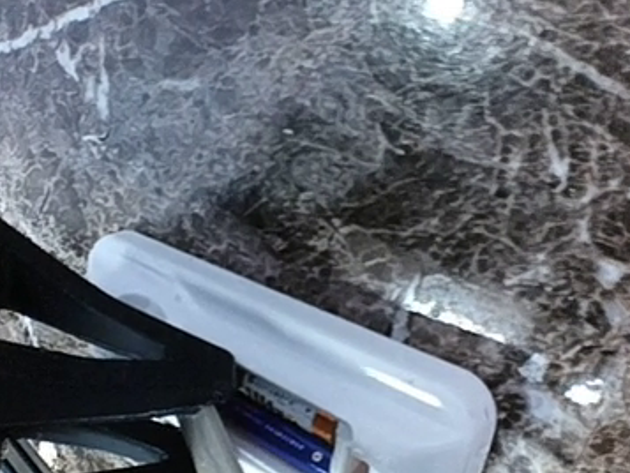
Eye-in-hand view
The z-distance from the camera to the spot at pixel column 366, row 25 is 12.5 cm.
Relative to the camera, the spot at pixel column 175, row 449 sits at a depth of 13.4 cm.
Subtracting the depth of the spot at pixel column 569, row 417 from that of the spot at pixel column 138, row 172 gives 7.4 cm.
